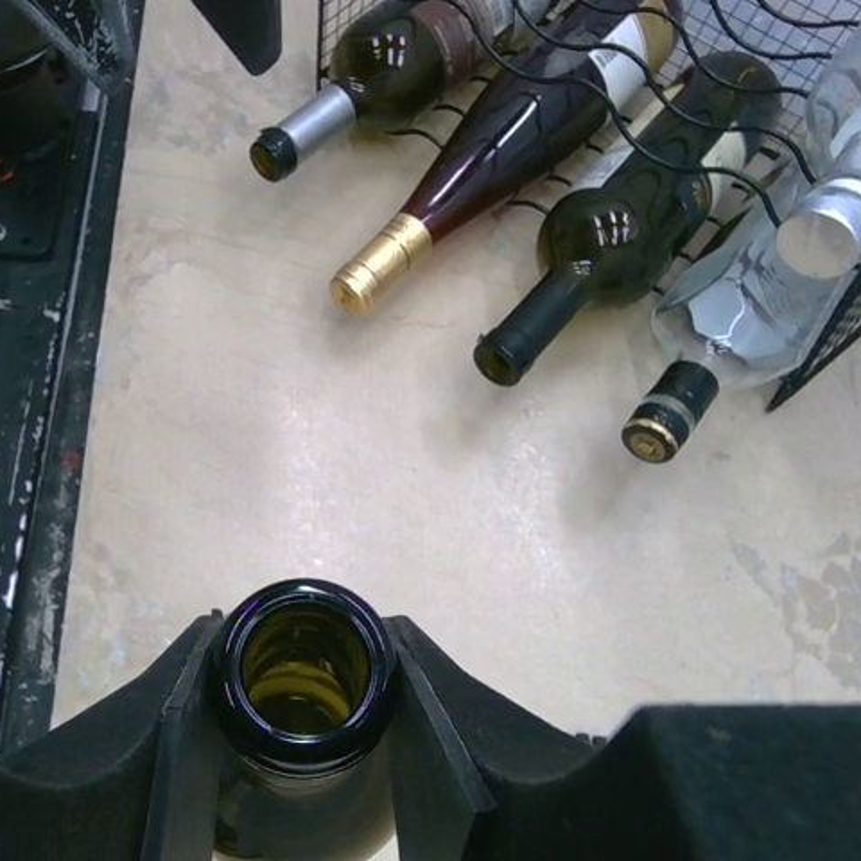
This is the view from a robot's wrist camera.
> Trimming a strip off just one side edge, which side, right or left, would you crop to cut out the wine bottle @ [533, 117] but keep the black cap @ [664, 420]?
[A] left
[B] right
A
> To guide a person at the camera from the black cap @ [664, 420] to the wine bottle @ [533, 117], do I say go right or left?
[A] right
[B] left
B
